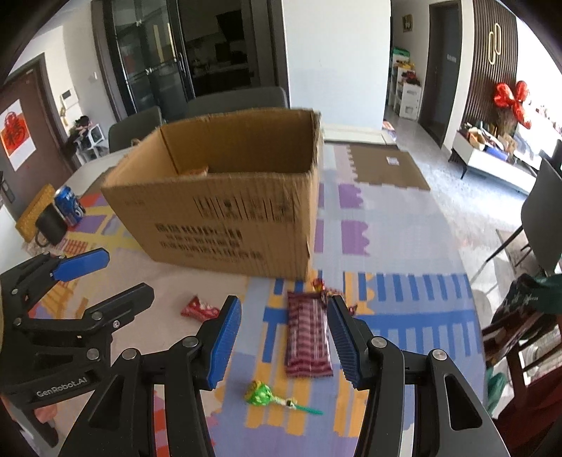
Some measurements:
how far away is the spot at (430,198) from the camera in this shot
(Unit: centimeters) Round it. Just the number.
33
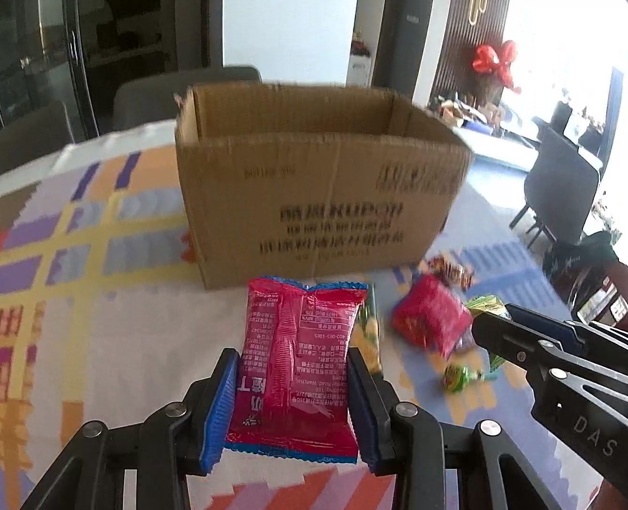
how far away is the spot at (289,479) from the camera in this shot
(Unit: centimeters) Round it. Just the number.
16
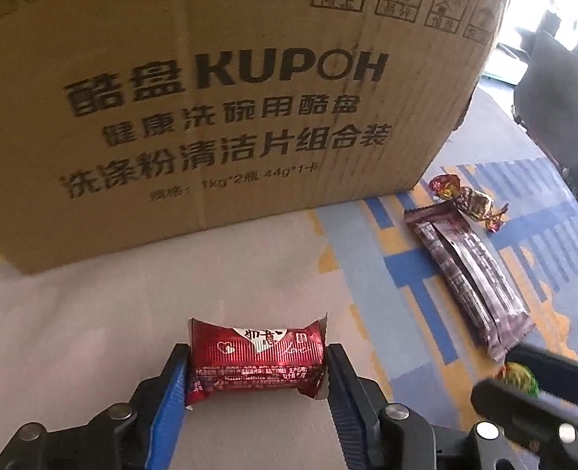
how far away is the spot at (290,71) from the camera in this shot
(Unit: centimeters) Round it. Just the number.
9
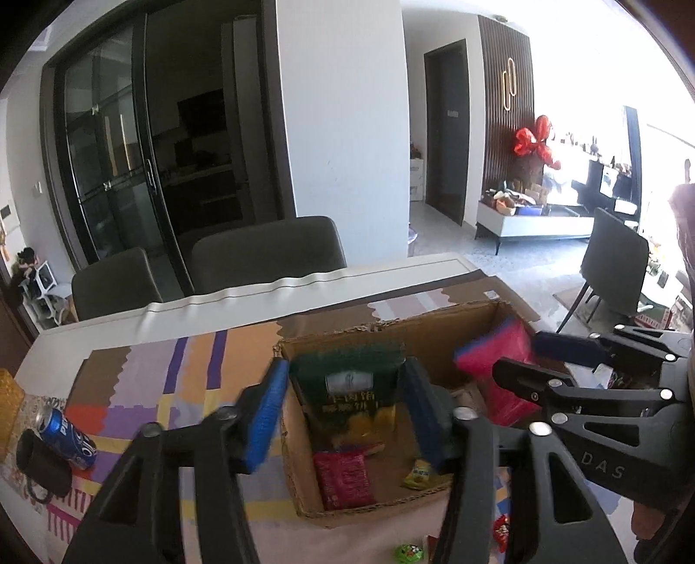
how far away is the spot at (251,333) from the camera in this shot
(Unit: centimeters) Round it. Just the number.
45
